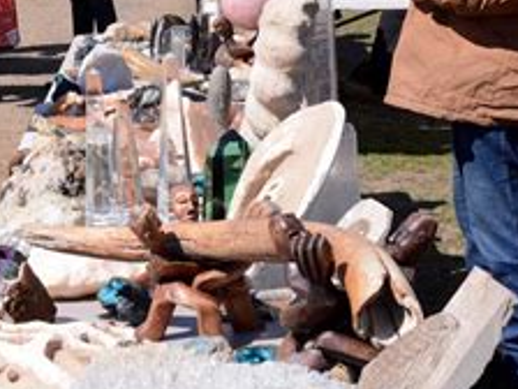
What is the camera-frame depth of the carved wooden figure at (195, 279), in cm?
280.5
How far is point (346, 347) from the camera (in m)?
2.53
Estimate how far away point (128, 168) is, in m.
3.60
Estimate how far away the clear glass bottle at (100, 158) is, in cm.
358.8
